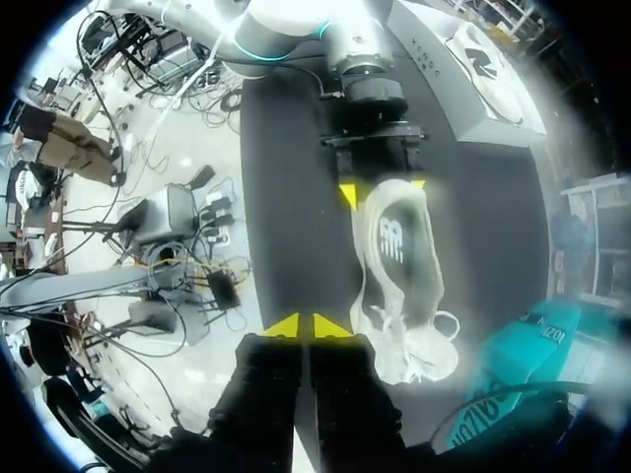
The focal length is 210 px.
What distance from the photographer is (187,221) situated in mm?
902

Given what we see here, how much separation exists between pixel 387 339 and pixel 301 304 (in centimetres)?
13.2

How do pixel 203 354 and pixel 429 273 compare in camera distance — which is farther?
pixel 203 354

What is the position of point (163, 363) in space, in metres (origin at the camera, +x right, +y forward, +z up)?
(-1.156, 1.124, -0.988)

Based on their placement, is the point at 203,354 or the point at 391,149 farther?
the point at 203,354

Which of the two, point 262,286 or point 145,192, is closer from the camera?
point 262,286

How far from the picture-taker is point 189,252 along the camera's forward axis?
0.94 m

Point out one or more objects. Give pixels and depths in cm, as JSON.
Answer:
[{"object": "sneaker", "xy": [393, 255], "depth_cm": 24.8}]

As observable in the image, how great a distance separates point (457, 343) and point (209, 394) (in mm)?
1628

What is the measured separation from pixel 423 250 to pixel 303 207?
17.1cm

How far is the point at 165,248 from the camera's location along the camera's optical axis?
86.4cm

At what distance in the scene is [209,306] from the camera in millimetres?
956

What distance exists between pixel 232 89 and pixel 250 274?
122.7 centimetres

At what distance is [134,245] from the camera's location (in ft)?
2.63

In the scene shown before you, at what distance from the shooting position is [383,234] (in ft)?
0.81

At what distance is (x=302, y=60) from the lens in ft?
0.96

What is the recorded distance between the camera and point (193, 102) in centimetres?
110.2

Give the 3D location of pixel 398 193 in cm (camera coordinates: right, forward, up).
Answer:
(8.4, 17.9, 4.2)
